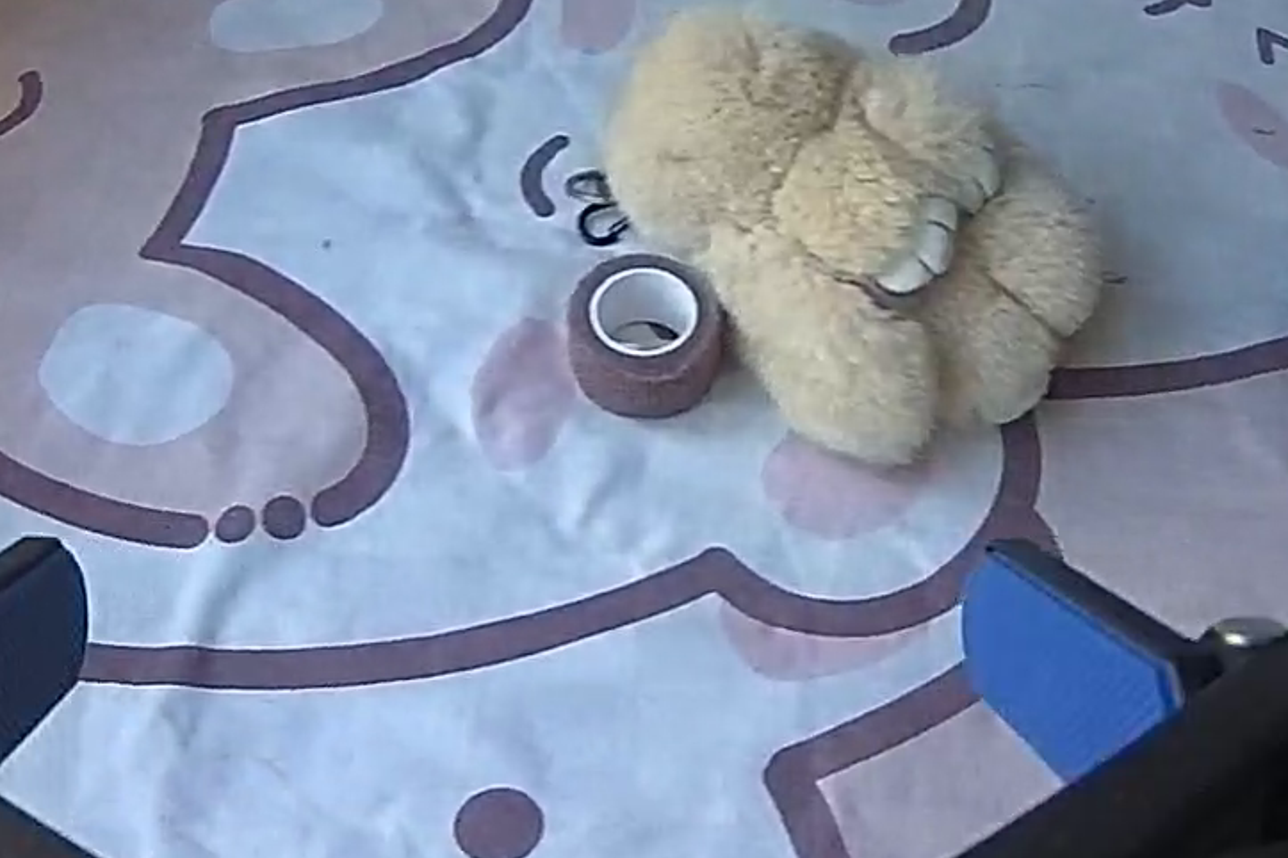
Q: To grasp the fluffy beige plush toy at pixel <898, 273>, what opening width is needed? In inches, please. Round it. Format: JSON
A: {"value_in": 4}
Q: How far is the bear-print cloth at pixel <205, 248> from me, looking through this camera? In inches, please. Round it. Format: JSON
A: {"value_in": 16}
Q: Before I pick it up, is the tape roll at pixel <640, 321> wider than 2.7 inches? Format: JSON
A: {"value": false}
Q: Find the distance between the fluffy beige plush toy at pixel <898, 273> and the bear-print cloth at pixel <205, 248>. In inches, please. Round it. Format: JSON
A: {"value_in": 8}
